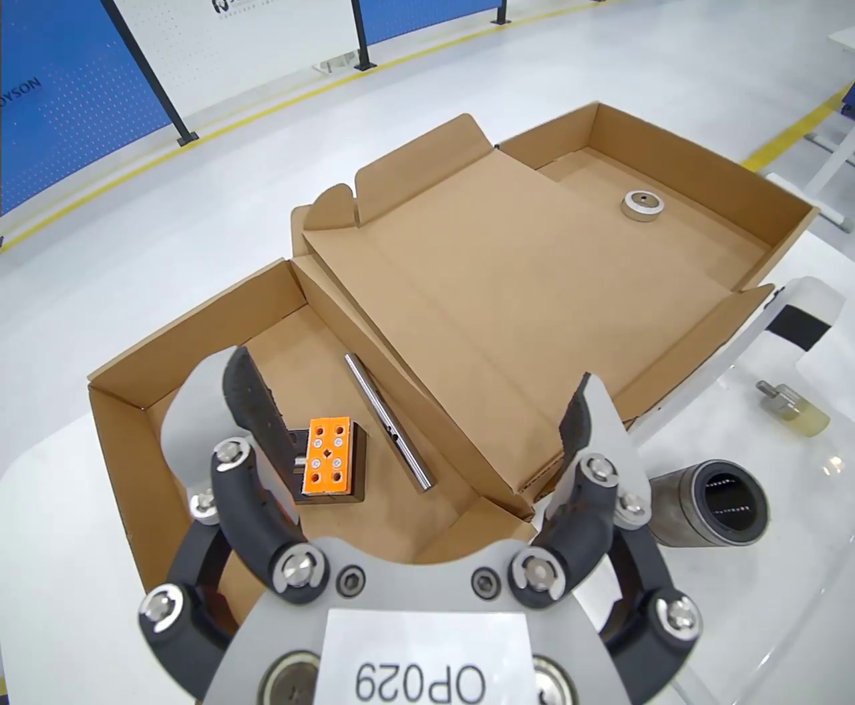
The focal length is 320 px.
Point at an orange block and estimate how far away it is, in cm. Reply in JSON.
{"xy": [326, 460], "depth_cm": 23.5}
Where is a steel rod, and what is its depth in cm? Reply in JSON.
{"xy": [387, 424], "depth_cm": 28.6}
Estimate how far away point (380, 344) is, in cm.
26.2
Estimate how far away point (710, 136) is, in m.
1.730
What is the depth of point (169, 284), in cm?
143.2
